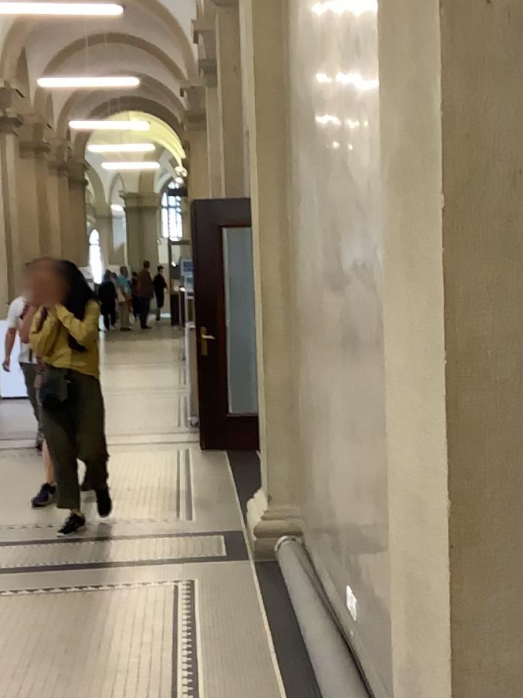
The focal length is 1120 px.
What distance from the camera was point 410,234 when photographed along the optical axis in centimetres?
207

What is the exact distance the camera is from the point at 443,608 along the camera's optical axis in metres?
1.90

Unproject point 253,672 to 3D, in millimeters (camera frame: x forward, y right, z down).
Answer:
(4332, -34, 1253)

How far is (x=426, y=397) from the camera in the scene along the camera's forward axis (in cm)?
200

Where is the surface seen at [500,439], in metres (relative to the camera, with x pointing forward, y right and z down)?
(1.85, 0.40, 0.15)

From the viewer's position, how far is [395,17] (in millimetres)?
2077

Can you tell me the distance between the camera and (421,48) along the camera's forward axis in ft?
6.35

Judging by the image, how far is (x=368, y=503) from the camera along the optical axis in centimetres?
362

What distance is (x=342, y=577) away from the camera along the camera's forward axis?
4316 millimetres

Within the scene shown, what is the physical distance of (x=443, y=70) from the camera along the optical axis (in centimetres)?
182

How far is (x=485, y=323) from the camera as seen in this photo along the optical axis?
5.99 feet
